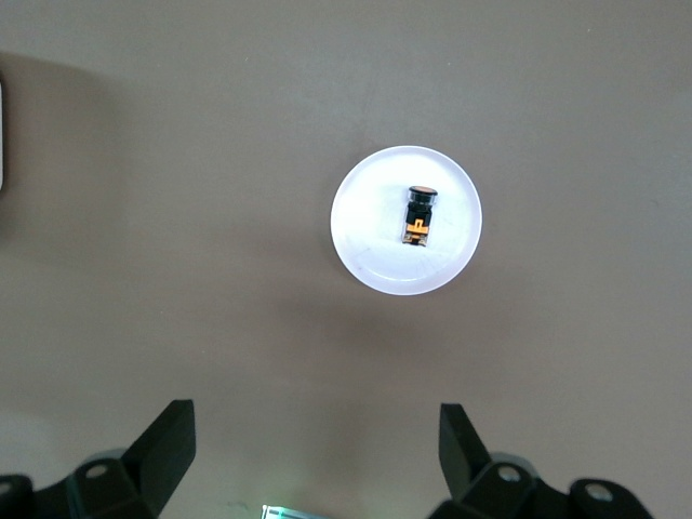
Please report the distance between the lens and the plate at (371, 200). 20.7 in
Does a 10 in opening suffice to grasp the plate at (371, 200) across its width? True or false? true
